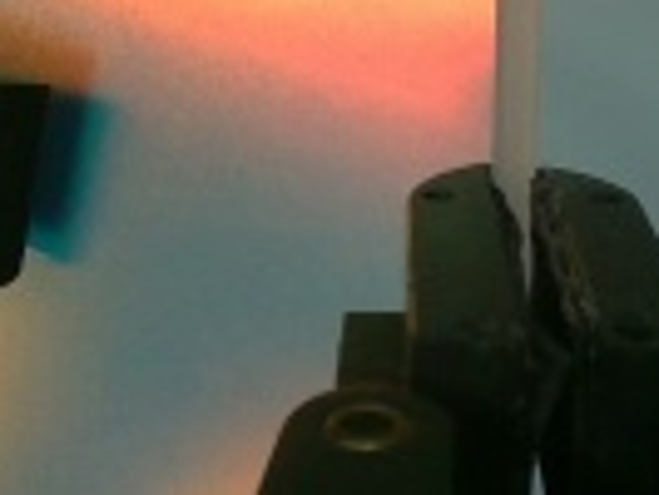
the depth at the point at column 631, row 398? Give it in cm. Answer in a sentence. Answer: The point at column 631, row 398 lies at roughly 7.4 centimetres from the camera.
Find the depth of the point at column 433, row 408. Give it in cm. Answer in a sentence. Answer: From the lens, the point at column 433, row 408 is about 7.5 centimetres away.
Compute the depth of the point at column 398, row 438 in camera coordinates. Give it in cm. Answer in a sentence. Answer: As far as I can tell, the point at column 398, row 438 is 7.2 centimetres from the camera.
In terms of distance from the camera, does the point at column 91, row 146 exceed the point at column 344, row 433? Answer: Yes
Please tell me the depth of the point at column 478, row 344 as seen from the camera. Give it in cm. Answer in a sentence. Answer: Seen from the camera, the point at column 478, row 344 lies at a depth of 7.5 centimetres.
How far away does the point at column 502, row 438 sit from the point where this was shot? Give it in cm. Answer in a sentence. Answer: Measured from the camera, the point at column 502, row 438 is 7.6 centimetres away.
what is distance between the point at column 433, row 408 and the point at column 344, row 433
Give it in cm. Answer in a sentence. Answer: As the crow flies, the point at column 433, row 408 to the point at column 344, row 433 is 0.6 centimetres.
How long would a straight line from the point at column 91, row 146 to the point at column 478, row 344 be? Give it in cm. Answer in a sentence. Answer: Measured point to point, the point at column 91, row 146 and the point at column 478, row 344 are 5.5 centimetres apart.
